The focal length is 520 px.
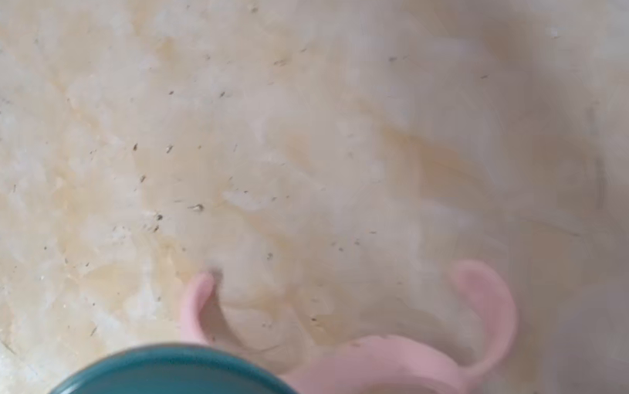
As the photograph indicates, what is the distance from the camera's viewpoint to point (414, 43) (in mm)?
291

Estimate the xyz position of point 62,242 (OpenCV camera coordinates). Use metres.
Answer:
(-0.116, 0.020, 0.220)

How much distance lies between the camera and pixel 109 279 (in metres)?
0.222

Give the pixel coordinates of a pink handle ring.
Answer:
[376, 376]

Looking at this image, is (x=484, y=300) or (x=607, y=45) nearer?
(x=484, y=300)

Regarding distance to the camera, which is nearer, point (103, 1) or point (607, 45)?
point (103, 1)

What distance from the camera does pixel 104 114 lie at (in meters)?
0.241

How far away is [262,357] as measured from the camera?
231mm

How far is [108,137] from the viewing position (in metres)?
0.239

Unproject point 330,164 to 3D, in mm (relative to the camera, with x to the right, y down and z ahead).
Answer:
(5, -14, 263)

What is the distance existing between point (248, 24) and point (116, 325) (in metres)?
0.156

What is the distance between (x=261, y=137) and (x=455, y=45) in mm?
109

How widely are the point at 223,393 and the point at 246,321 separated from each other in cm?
15.6

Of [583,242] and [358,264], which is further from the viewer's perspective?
[583,242]

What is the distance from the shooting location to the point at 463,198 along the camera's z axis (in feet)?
0.900

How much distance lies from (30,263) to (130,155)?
0.221 ft

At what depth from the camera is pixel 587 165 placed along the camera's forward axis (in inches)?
11.58

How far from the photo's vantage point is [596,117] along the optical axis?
11.92 inches
